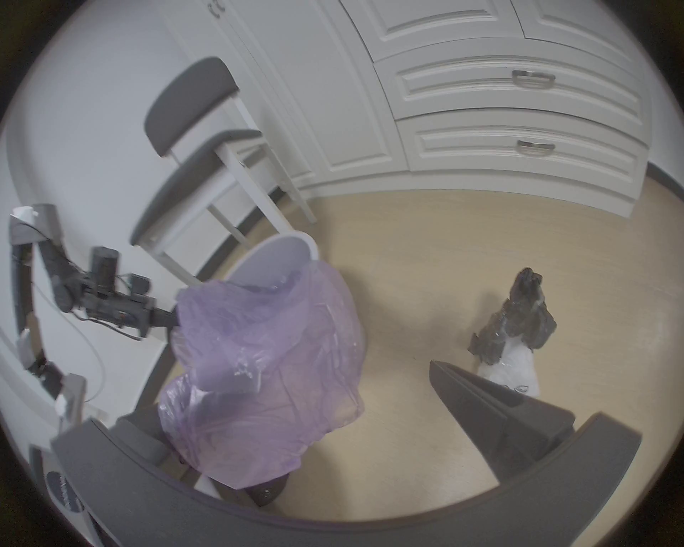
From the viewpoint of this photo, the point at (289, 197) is 1.210 meters away.
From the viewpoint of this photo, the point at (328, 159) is 0.712 meters away.
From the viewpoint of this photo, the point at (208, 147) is 0.233 meters away.
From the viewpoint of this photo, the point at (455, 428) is 0.209 meters away.
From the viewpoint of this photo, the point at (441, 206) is 0.521 meters away.
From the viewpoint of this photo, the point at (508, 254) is 0.335 meters away.
